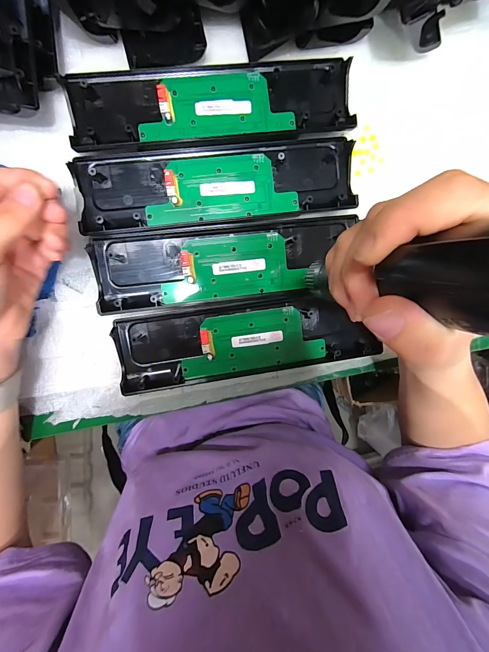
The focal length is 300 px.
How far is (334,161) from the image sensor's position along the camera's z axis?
0.944 ft

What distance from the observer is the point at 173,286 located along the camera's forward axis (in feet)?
0.900

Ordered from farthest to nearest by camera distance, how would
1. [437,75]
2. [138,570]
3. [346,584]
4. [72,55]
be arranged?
[437,75], [72,55], [138,570], [346,584]

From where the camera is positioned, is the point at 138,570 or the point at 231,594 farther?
the point at 138,570

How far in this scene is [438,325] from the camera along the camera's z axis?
0.369 ft

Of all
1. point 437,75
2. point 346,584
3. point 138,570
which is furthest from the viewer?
point 437,75

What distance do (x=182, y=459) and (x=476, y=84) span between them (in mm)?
474

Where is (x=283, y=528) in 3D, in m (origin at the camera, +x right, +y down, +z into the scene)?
(0.028, 0.146, 0.218)

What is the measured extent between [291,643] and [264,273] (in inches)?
9.83

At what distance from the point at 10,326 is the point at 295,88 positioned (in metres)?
0.311

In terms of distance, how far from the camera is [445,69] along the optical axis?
29.6 cm

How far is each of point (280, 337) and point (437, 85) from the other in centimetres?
29.3

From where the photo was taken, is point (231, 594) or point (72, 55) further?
point (72, 55)

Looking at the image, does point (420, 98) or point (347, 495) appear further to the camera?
point (420, 98)

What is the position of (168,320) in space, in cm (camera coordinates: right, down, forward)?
(-7.1, -0.5, 28.1)

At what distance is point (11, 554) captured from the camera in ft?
0.839

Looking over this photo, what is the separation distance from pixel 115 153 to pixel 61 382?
211 millimetres

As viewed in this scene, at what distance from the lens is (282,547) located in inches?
8.14

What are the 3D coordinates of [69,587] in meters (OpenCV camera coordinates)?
(-0.140, 0.209, 0.241)

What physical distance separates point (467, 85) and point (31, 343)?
486mm

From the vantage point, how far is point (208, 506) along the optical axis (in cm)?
24.5

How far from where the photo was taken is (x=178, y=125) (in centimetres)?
26.4

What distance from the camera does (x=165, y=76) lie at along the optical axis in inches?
10.26
